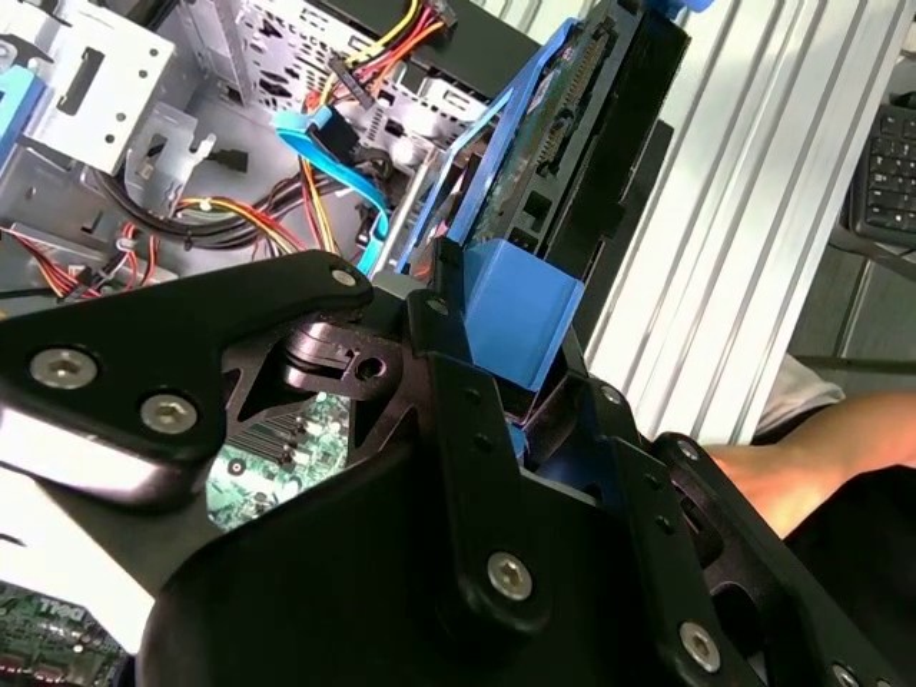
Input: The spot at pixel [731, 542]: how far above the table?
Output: 332 millimetres
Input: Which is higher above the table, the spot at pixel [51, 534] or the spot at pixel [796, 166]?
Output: The spot at pixel [51, 534]
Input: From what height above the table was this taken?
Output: 418 millimetres
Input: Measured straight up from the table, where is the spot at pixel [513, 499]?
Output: 347 millimetres
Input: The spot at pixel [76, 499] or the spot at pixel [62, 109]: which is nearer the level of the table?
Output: The spot at pixel [62, 109]
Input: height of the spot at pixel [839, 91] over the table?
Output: 0 millimetres
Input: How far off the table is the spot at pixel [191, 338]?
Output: 333 millimetres
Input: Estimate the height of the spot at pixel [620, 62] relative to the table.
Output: 292 millimetres
